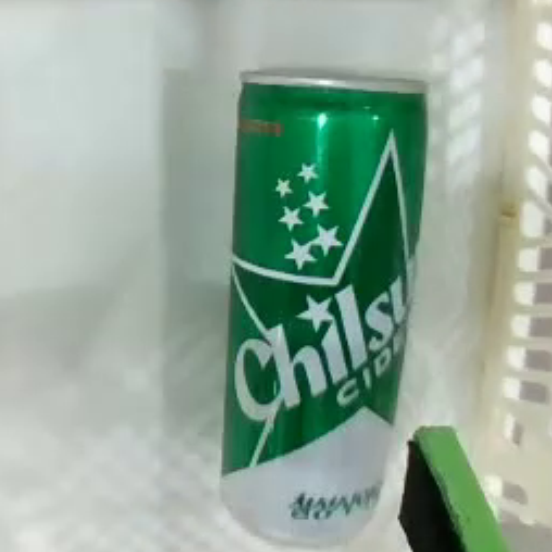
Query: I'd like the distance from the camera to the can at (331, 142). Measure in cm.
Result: 17.5
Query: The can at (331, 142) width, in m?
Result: 0.045
